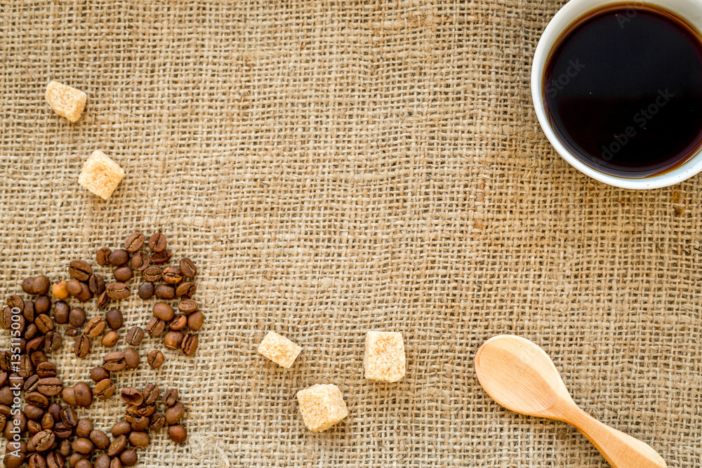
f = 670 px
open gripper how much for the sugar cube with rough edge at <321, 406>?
around 20mm
